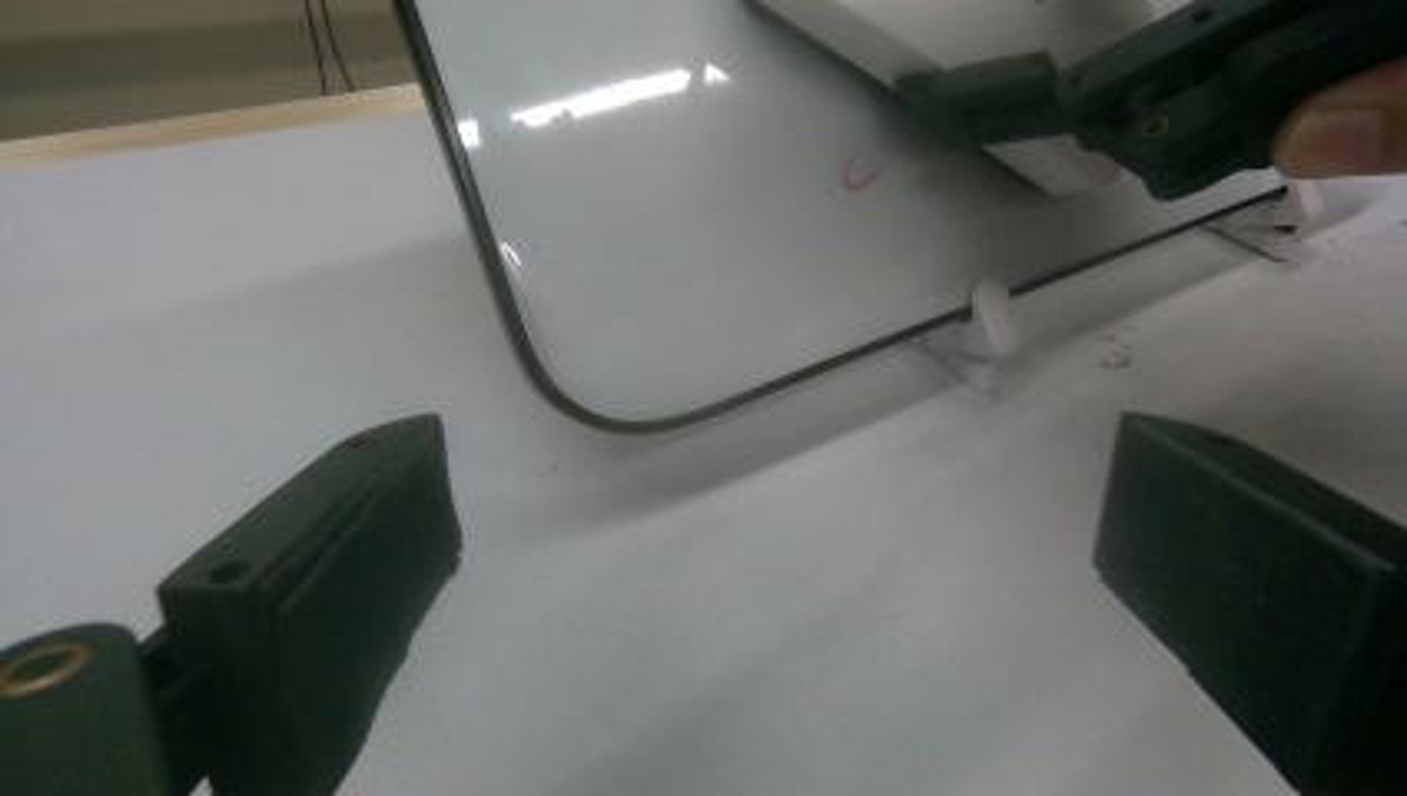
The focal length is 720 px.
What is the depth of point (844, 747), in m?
0.149
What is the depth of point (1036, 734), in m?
0.152
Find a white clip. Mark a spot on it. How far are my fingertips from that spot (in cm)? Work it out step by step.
Where the fingertips would meet: pixel (765, 446), depth ≈ 11.4 cm
White clip: pixel (970, 346), depth ≈ 21.4 cm
Ahead = object depth - fingertip depth = 21.4 - 11.4 = 10.0 cm
Right of the fingertips ≈ 7.0 cm
Down from the fingertips ≈ -2.3 cm
Total distance = sqrt(ahead^2 + right^2 + down^2) = sqrt(10.0^2 + 7.0^2 + (-2.3)^2) = 12.4 cm
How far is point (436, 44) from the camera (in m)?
0.156
